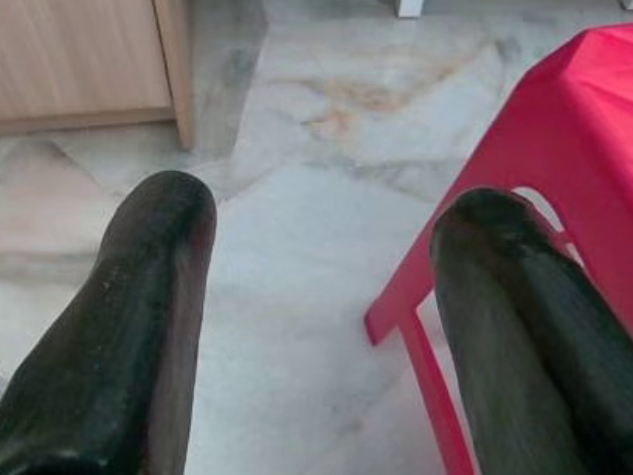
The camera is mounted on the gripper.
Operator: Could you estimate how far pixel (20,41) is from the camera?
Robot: about 689 mm
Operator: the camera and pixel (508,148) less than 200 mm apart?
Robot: nope
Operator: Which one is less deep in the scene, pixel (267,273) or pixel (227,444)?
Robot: pixel (227,444)
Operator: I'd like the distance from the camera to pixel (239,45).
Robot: about 1018 mm
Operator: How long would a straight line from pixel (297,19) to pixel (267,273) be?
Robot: about 503 mm
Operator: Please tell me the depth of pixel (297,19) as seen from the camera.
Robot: about 1064 mm
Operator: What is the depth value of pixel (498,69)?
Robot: about 1027 mm
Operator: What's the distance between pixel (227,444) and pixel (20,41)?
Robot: about 510 mm
